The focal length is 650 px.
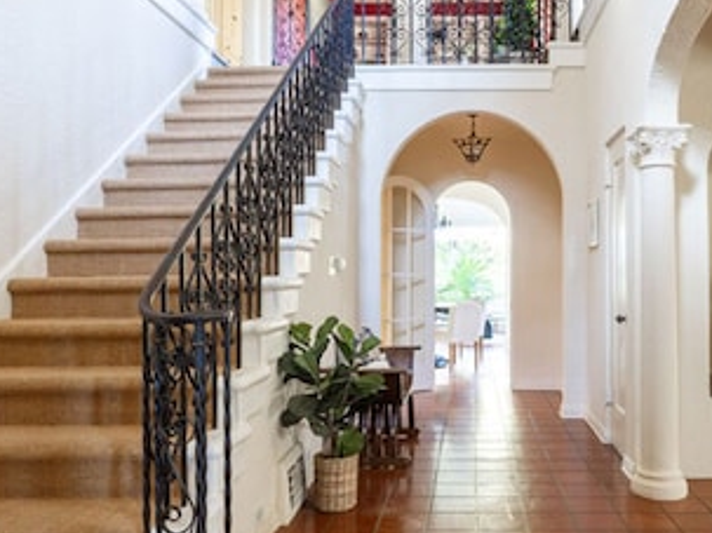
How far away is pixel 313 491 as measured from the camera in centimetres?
367

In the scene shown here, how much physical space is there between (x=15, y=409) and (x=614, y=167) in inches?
153

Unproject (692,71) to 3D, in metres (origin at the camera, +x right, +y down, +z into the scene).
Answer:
(2.34, -1.35, 4.22)

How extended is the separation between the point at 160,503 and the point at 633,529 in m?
2.31

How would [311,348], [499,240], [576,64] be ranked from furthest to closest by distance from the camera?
[499,240] > [576,64] > [311,348]

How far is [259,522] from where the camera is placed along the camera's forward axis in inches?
120

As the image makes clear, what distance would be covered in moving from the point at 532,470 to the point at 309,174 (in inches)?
95.1

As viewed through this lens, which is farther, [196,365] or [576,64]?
[576,64]

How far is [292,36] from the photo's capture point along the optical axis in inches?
345

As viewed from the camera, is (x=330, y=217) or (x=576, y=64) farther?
(x=576, y=64)

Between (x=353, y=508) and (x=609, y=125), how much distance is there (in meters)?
3.25

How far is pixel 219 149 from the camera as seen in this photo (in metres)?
4.63

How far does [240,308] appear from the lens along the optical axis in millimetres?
2869

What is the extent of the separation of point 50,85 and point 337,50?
2198mm

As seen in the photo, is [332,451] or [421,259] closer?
[332,451]

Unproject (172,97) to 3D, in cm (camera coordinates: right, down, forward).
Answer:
(-134, -130, 530)

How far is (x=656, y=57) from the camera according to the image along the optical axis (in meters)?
3.42

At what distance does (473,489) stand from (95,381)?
87.1 inches

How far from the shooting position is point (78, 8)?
415 cm

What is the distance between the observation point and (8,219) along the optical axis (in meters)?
3.58

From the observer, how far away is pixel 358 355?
3613 mm

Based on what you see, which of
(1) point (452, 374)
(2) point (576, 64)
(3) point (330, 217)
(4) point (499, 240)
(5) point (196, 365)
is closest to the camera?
(5) point (196, 365)

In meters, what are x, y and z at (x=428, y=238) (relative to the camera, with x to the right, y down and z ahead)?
(0.92, -0.34, 7.72)
